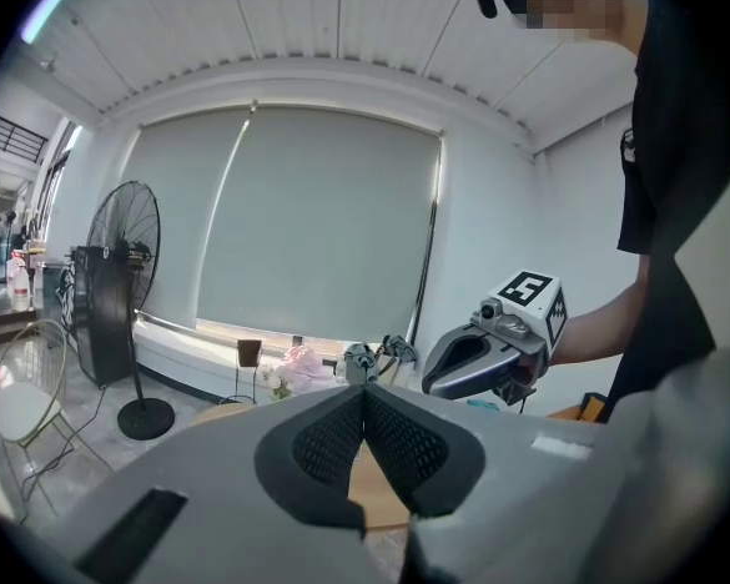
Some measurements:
(1) closest to cam between the spot at 280,273 and the spot at 332,342?
[A] the spot at 280,273
[B] the spot at 332,342
Solution: A
(2) Could you estimate how far the spot at 236,272 is from the camera?
[A] 2.75 meters
[B] 1.29 meters
[C] 5.84 meters
[D] 0.61 meters
Solution: B
(3) Tell me the distance from the camera to the spot at 368,221.
[A] 1.41 meters
[B] 2.70 meters
Solution: A
(4) Please determine how far apart the spot at 332,342 and the spot at 219,397 are.
[A] 0.17 meters
[B] 0.31 meters
[C] 0.57 meters
[D] 1.02 meters
Solution: D
(5) Depth of the spot at 403,276 from the viewer?
[A] 2.16 meters
[B] 1.02 meters
[C] 1.48 meters
Solution: C
(6) distance camera the spot at 396,247
[A] 0.84 meters
[B] 1.46 meters
Solution: B
(7) Please tell me the depth of the spot at 219,397 as seen from the camera.
[A] 1.63 meters
[B] 1.14 meters
[C] 0.79 meters
Solution: B
